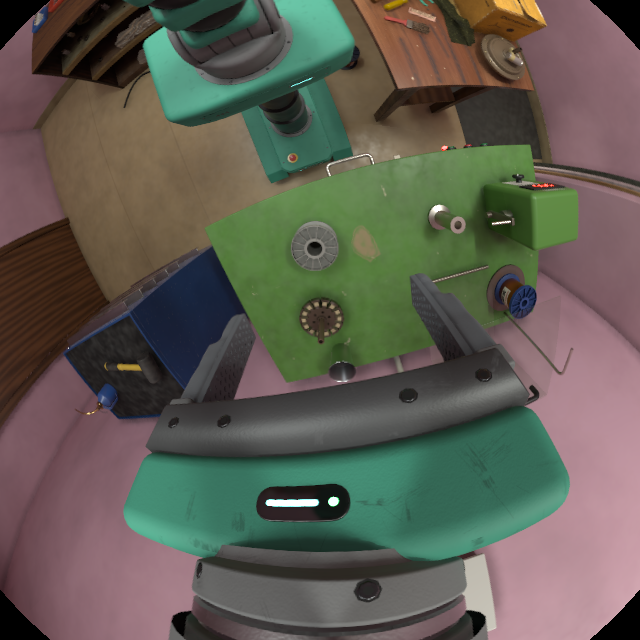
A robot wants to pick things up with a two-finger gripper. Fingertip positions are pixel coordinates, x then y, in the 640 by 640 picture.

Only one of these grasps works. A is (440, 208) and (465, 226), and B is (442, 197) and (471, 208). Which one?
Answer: A

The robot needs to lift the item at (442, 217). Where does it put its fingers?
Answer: [[445, 233], [454, 210]]

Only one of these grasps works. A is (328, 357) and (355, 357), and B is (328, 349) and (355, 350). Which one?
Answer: A

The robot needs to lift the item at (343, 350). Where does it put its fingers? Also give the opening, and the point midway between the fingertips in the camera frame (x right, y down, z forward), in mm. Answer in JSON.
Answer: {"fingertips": [[327, 359], [355, 354]], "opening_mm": 76, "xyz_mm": [56, 98, 664]}

